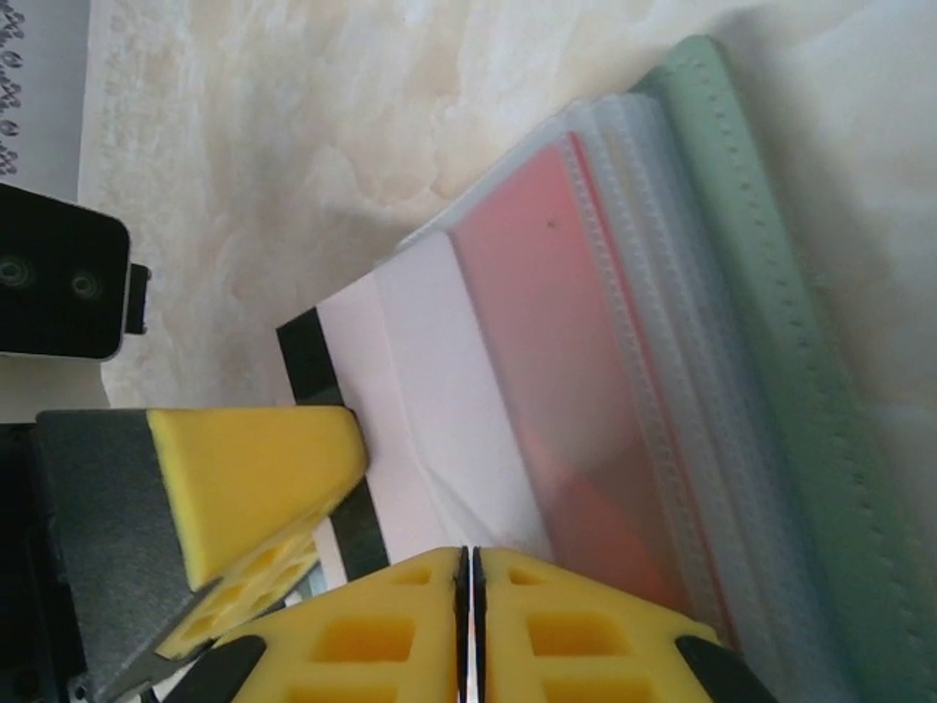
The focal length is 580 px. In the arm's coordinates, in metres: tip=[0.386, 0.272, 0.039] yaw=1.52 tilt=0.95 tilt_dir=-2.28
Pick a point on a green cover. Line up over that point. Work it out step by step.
Green cover: pixel (876, 585)
Spot straight below the gripper: (573, 546)
Error right in the picture ≈ 0.050 m
Error up in the picture ≈ 0.004 m
Picture right, in the arm's axes = (cos(yaw), sin(yaw)) = (cos(1.52), sin(1.52)) = (0.051, 0.999)
Picture up, in the arm's axes = (-sin(yaw), cos(yaw)) = (-0.999, 0.051)
Move = error right × picture right + error up × picture up = 0.050 × (0.051, 0.999) + 0.004 × (-0.999, 0.051) = (-0.001, 0.050) m
Goal = tip + move = (0.386, 0.272) + (-0.001, 0.050) = (0.385, 0.322) m
Distance to move = √((-0.001)² + 0.050²) = 0.050 m
Lined up to begin with (within 0.02 m)? 0.050 ≥ 0.02, so no
